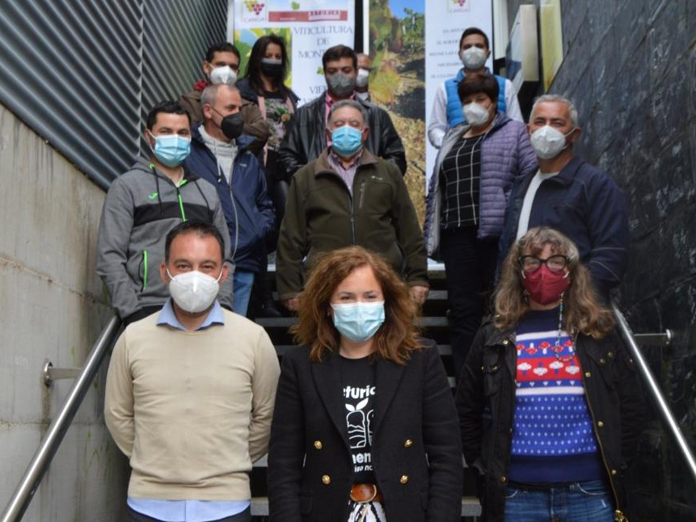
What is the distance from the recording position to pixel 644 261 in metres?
4.21

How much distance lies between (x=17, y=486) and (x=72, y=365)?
0.89 m

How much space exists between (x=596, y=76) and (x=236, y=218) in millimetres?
2266

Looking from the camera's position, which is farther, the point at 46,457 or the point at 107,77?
the point at 107,77

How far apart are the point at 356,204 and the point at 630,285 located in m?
1.34

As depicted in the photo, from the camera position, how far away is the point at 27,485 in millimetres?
2758

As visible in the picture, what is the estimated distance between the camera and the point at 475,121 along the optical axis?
458 cm

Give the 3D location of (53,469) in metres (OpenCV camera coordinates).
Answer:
(-1.09, 0.77, 3.41)

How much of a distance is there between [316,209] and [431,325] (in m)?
1.22

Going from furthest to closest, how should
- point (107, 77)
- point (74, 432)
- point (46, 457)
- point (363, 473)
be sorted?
point (107, 77) > point (74, 432) > point (46, 457) > point (363, 473)

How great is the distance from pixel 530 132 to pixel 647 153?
29.2 inches

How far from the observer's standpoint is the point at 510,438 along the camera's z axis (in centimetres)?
270

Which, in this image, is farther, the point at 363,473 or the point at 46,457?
the point at 46,457

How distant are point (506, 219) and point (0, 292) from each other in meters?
2.06

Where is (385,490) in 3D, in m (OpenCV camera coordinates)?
(0.10, 0.58, 2.37)

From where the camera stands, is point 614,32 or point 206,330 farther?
point 614,32

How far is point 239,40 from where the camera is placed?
9.11m

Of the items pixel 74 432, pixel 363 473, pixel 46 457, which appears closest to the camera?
pixel 363 473

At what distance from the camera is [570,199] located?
3648mm

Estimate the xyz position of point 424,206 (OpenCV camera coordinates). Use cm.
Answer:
(66, -47, 809)

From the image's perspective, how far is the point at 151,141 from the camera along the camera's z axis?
3.95m

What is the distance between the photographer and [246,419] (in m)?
2.78

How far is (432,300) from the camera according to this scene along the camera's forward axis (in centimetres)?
561
